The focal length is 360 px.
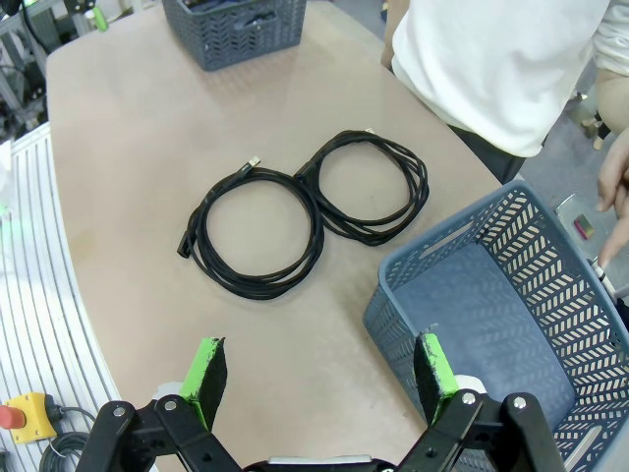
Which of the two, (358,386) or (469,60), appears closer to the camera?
(358,386)

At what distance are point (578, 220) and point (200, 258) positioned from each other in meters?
1.371

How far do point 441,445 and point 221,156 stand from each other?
0.471 meters

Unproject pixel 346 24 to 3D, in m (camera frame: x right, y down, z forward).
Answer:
(0.070, -0.481, 0.675)

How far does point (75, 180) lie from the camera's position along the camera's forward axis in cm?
44.9

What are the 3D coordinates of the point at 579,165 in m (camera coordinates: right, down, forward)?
(1.712, -0.505, 1.807)

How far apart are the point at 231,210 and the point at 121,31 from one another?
592 mm

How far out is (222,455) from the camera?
73mm

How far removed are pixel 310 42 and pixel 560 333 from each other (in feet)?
2.153

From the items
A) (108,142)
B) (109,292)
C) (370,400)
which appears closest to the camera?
(370,400)

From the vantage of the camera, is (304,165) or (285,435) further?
(304,165)

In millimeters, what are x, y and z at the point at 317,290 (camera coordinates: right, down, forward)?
(4, 54, 408)

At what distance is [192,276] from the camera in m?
0.404

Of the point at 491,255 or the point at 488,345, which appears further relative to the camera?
the point at 491,255

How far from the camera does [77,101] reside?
52.3cm

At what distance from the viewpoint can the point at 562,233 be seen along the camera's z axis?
0.323m

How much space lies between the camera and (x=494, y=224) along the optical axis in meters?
0.411

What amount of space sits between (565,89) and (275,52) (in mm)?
508

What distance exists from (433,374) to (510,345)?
14.23 inches

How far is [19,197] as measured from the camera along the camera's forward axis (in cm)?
57.2

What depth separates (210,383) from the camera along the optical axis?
11.4 cm

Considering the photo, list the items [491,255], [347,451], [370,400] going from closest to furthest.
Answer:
[347,451] < [370,400] < [491,255]

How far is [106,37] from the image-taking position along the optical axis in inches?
24.39
